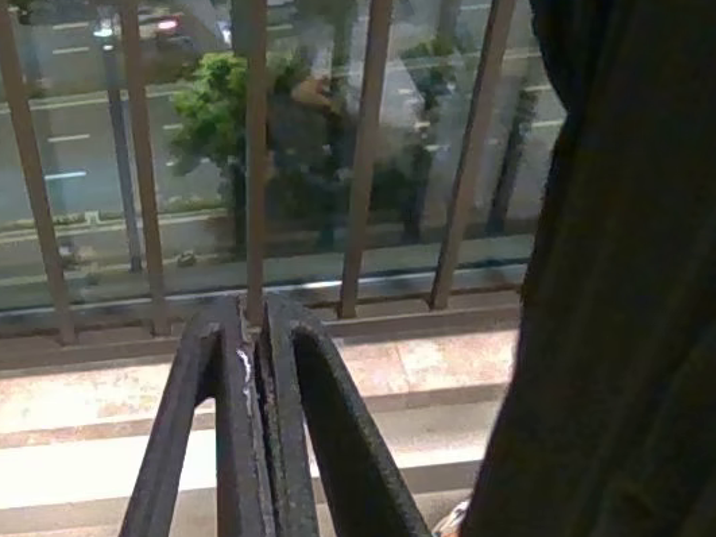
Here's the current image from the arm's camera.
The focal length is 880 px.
**Question:** camera to the spot at pixel (313, 215) distance pls
[a] 113.3 centimeters [b] 173.2 centimeters [c] 404.3 centimeters [d] 264.6 centimeters
**Answer:** [a] 113.3 centimeters

**Question:** For this image, determine the depth of the spot at pixel (510, 138).
[a] 113.9 centimeters [b] 54.6 centimeters
**Answer:** [a] 113.9 centimeters

**Question:** Out of the spot at pixel (49, 271) and the spot at pixel (382, 275), which one is the farther away?
[a] the spot at pixel (382, 275) [b] the spot at pixel (49, 271)
**Answer:** [a] the spot at pixel (382, 275)

